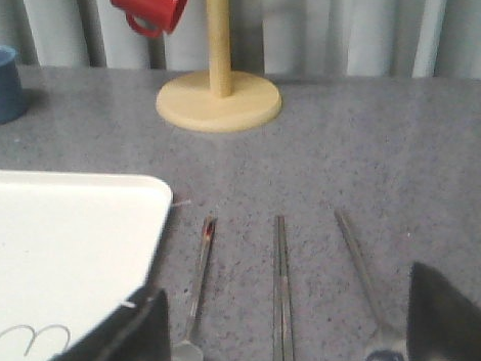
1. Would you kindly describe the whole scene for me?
A dark speckled tabletop holds a white tray on the left and several thin utensils laid out in the middle. Behind them, a wooden stand with a round base rises near a hanging red mug, and part of a blue object shows at the left edge. Dark, blurry gripper fingers appear at the bottom left and bottom right, and a pale, ridged backdrop runs along the top.
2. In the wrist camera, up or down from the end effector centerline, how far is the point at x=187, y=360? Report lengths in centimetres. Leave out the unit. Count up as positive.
-14.1
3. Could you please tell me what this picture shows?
It shows a dark speckled surface with a white tray, some slender utensils, a round wooden base with a post, and a red mug hanging near the top.
